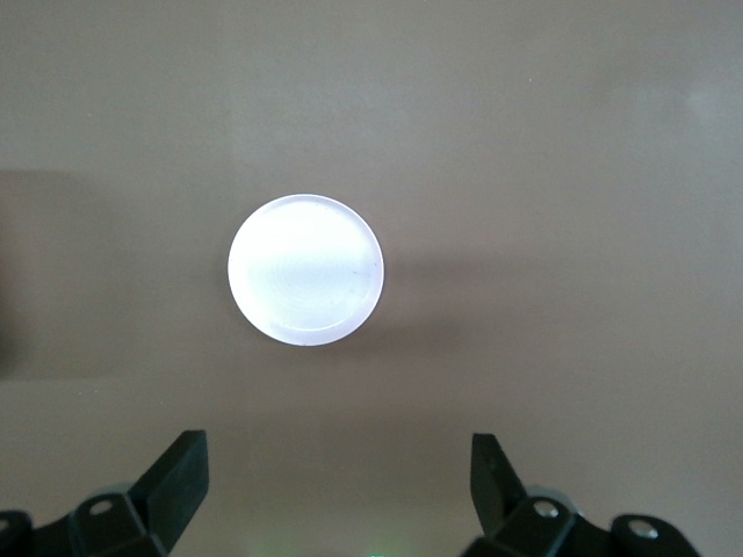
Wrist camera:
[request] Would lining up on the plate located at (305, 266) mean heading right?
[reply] No
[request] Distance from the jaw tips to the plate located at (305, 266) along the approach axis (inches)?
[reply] 15.6 in more.
